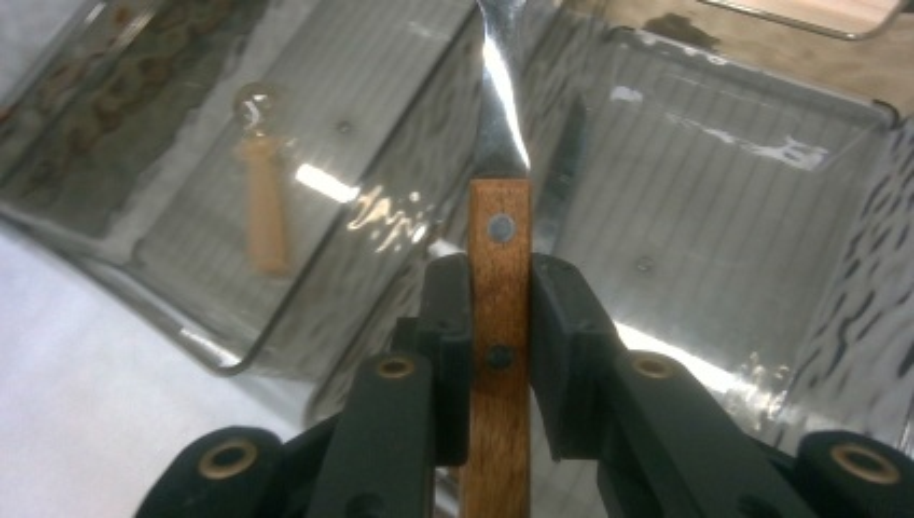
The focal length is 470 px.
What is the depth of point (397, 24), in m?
0.295
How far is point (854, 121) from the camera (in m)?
0.232
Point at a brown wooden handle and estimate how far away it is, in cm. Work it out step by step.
Pixel: (268, 247)
Endpoints: (258, 136), (270, 274)
Span in pixels = sqrt((270 - 258)^2 + (274 - 136)^2) = 139 px
Physical span ≈ 8.0 cm
Depth = focal length * physical span / span in pixels = 470 * 8.0 / 139 = 27.1 cm
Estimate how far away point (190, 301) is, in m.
0.258
